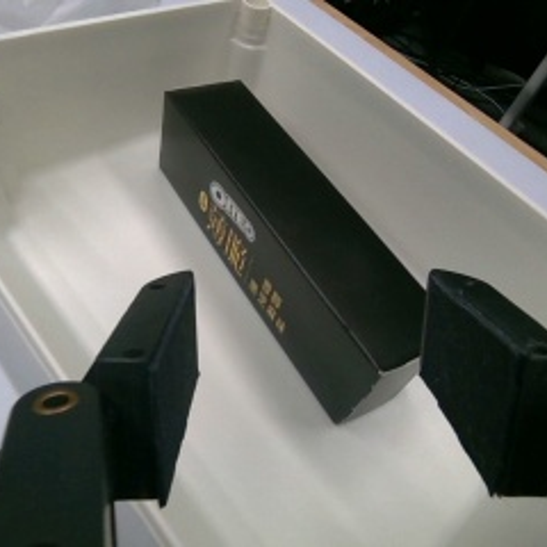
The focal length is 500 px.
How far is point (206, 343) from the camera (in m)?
0.244
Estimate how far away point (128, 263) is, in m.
0.262
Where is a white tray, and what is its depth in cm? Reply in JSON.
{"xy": [71, 222], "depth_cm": 26.9}
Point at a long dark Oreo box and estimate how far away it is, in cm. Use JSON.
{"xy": [333, 292], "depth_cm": 20.8}
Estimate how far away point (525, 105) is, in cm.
167.8
